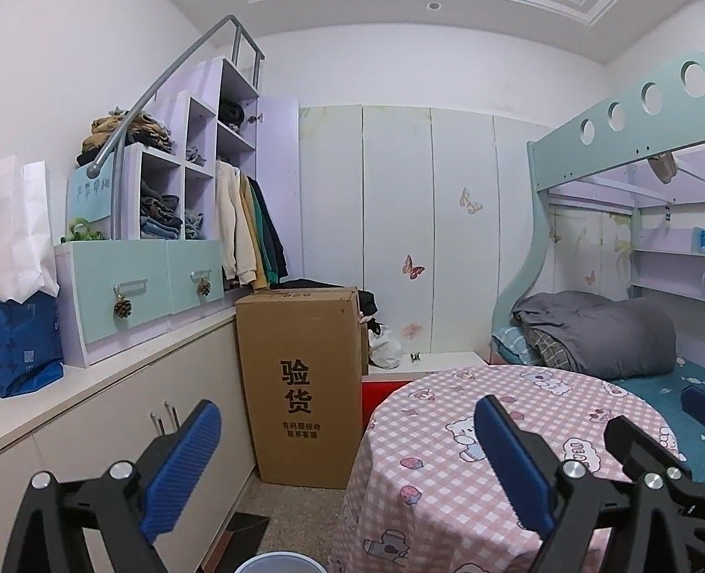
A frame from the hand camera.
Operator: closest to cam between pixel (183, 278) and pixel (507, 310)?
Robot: pixel (183, 278)
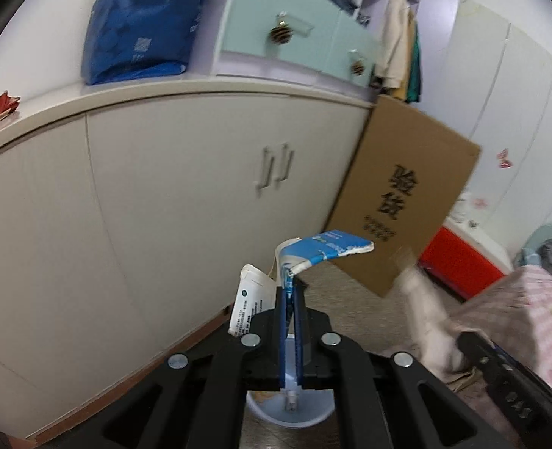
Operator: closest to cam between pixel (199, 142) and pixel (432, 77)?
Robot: pixel (199, 142)
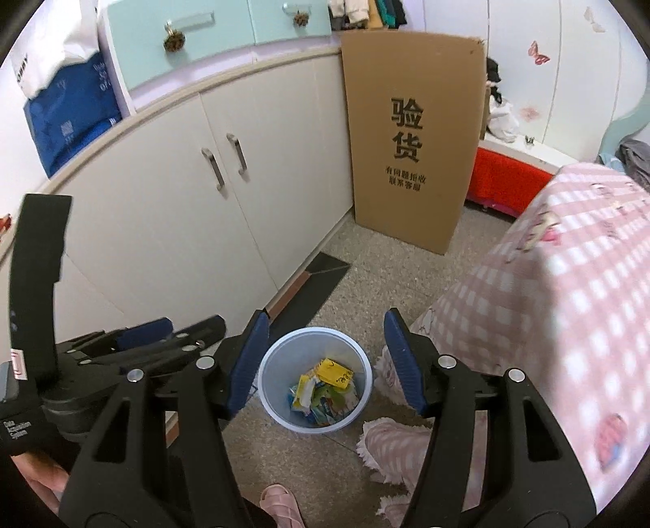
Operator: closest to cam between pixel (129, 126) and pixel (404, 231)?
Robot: pixel (129, 126)
